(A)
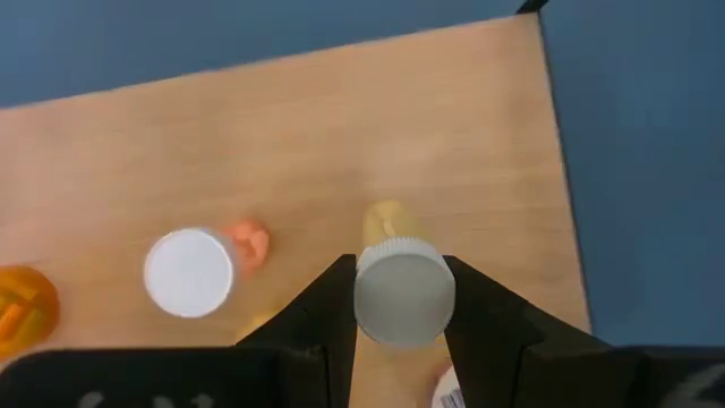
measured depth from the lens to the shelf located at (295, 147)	0.168 metres
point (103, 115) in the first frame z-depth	0.164 metres
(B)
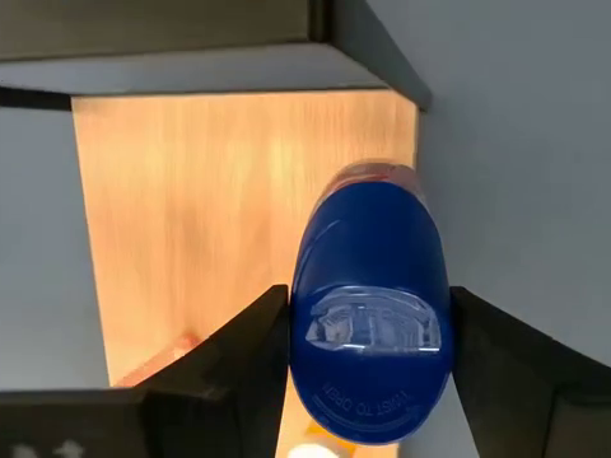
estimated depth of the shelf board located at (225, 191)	0.224 metres
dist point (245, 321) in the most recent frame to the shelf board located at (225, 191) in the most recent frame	0.149 metres
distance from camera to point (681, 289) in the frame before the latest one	0.223 metres
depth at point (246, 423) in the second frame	0.064 metres
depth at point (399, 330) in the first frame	0.089 metres
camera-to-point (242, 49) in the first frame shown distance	0.205 metres
